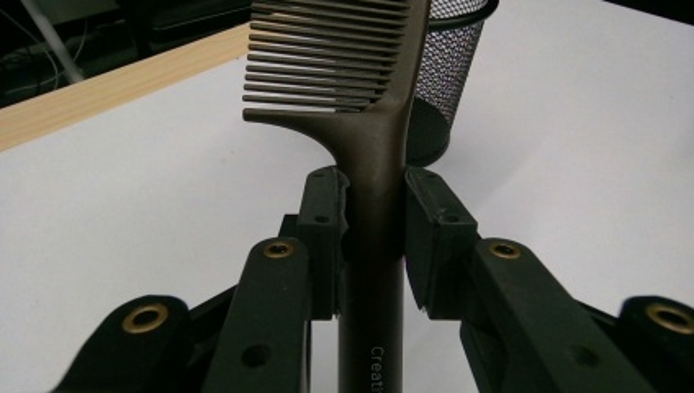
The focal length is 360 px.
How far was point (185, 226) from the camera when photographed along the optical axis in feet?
0.650

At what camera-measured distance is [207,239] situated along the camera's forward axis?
0.192 meters

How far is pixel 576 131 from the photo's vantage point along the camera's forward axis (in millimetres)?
264

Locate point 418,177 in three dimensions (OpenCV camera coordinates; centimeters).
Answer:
(2.0, -0.5, 9.9)

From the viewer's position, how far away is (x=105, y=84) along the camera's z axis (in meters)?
0.328

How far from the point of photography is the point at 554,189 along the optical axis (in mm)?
224

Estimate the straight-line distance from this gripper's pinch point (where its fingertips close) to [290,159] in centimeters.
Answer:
13.6

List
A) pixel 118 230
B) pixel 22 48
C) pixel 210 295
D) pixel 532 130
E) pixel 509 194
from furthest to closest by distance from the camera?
1. pixel 22 48
2. pixel 532 130
3. pixel 509 194
4. pixel 118 230
5. pixel 210 295

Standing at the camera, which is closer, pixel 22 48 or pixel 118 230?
pixel 118 230

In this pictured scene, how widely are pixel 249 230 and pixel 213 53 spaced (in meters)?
0.251

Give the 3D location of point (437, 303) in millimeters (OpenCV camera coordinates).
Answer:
(21, 24, 80)

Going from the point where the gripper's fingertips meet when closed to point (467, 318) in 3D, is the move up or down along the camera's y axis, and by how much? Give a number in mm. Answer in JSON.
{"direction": "down", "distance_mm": 19}

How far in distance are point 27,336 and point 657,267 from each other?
310mm

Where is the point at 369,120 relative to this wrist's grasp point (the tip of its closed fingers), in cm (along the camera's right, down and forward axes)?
(-0.4, -2.7, -1.5)

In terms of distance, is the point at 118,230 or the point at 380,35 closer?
the point at 380,35

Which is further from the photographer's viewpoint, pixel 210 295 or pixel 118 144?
pixel 118 144

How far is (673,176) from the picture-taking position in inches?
9.26

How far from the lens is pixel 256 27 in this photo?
97 mm

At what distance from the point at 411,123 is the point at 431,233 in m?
0.136

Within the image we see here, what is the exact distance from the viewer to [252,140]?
0.816 feet

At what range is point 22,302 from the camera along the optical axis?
0.166m

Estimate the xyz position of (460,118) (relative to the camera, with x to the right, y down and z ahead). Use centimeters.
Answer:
(8.8, -5.9, 27.0)

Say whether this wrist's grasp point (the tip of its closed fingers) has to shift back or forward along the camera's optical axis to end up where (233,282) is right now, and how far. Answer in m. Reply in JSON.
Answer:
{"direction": "forward", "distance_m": 0.064}

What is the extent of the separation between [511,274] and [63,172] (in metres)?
0.265

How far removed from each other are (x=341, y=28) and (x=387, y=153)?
0.037 m

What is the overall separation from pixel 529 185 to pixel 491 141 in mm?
45

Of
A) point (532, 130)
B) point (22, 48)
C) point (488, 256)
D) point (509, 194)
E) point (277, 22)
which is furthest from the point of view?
point (22, 48)
